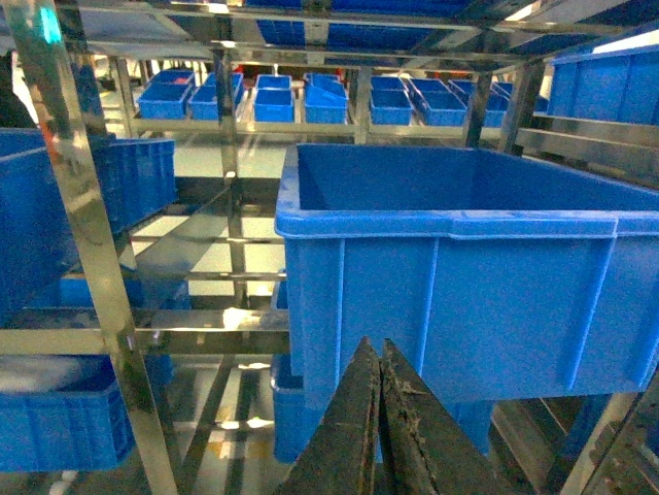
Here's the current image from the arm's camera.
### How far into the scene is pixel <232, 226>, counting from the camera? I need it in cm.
106 cm

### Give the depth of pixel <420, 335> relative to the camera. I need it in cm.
32 cm

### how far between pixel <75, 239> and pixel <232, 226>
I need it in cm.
65 cm

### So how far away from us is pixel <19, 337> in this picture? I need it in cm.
46 cm

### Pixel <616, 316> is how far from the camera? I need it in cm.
33 cm

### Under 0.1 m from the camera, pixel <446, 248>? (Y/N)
N

